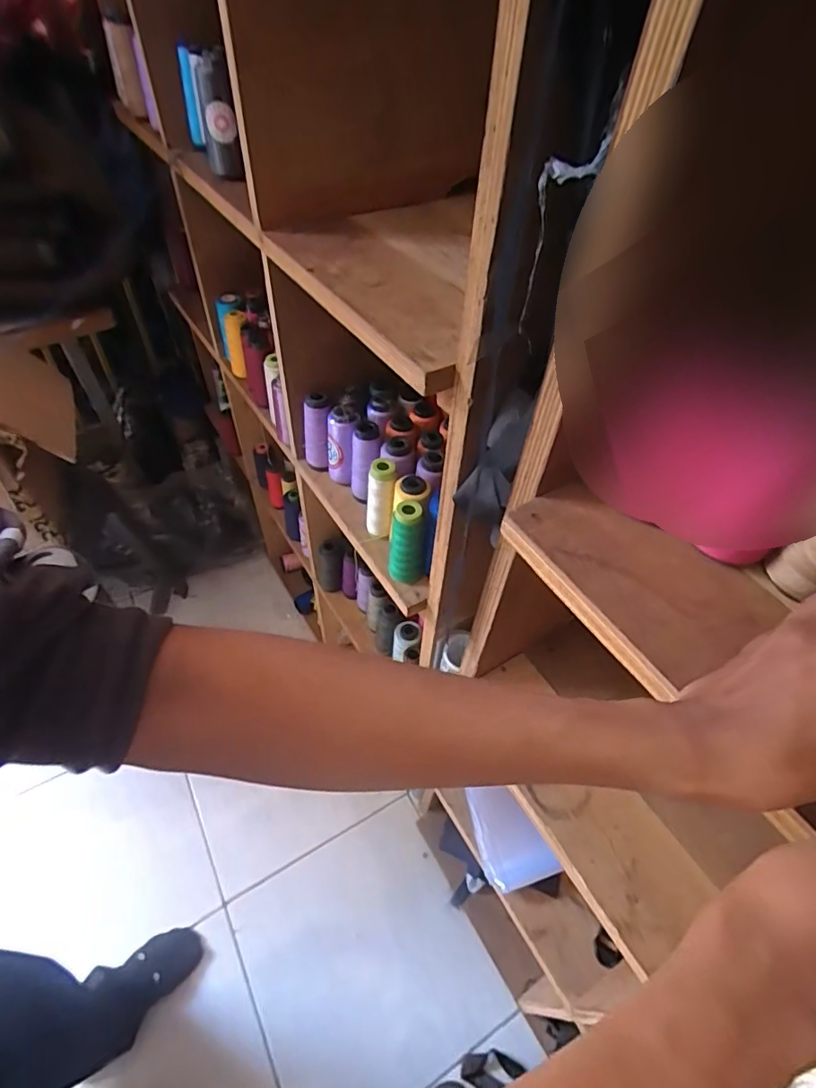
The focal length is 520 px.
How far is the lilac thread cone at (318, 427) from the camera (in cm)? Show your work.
Edges: (316, 392), (316, 470)
True size ≈ 11.1 cm
Size in pixels = 470 - 392 = 78 px
Depth = focal length × true size / size in pixels = 520 × 11.1 / 78 = 74.0 cm
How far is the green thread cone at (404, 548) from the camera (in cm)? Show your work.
Edges: (410, 501), (404, 584)
True size ≈ 10.0 cm
Size in pixels = √((410 - 404)² + (584 - 501)²) = 83 px
Depth = focal length × true size / size in pixels = 520 × 10.0 / 83 = 62.7 cm
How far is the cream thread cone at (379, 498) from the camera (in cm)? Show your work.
Edges: (384, 458), (373, 537)
True size ≈ 10.3 cm
Size in pixels = √((384 - 373)² + (537 - 458)²) = 80 px
Depth = focal length × true size / size in pixels = 520 × 10.3 / 80 = 67.0 cm
